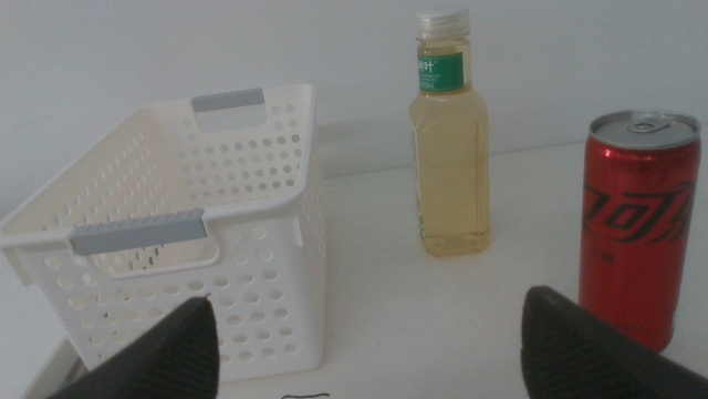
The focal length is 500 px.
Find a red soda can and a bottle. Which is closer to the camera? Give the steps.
Red soda can: pixel (643, 145), depth ≈ 25.1 cm
Bottle: pixel (448, 106), depth ≈ 37.7 cm
Depths: 25.1 < 37.7
Answer: red soda can
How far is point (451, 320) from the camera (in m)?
0.38
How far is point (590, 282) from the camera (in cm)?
31.1
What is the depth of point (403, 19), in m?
0.55
